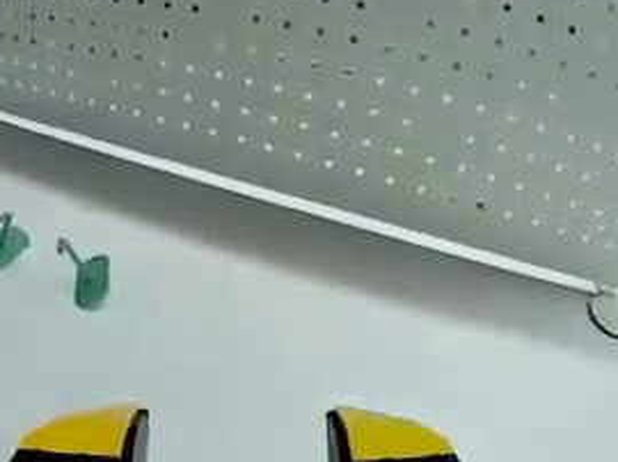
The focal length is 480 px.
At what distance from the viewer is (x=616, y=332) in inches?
13.75

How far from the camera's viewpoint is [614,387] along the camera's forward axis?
11.82 inches

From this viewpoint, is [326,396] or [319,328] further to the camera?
[319,328]

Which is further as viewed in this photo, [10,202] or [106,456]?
[10,202]

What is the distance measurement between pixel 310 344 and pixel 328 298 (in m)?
0.046

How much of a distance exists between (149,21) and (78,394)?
0.295 meters

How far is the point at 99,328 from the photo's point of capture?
0.891 feet

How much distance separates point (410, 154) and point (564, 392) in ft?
0.704

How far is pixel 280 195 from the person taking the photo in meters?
0.421

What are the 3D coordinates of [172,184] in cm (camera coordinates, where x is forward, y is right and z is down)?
(41.7, -12.1, -4.1)

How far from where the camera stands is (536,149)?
1.120ft

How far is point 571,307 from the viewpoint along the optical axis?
14.63 inches

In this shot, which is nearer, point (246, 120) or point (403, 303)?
point (403, 303)

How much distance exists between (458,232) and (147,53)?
30.4 cm

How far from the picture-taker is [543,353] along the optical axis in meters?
0.323

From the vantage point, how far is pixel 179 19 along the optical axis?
0.353 m

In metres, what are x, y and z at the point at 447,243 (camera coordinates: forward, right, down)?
(0.403, 0.119, 0.012)
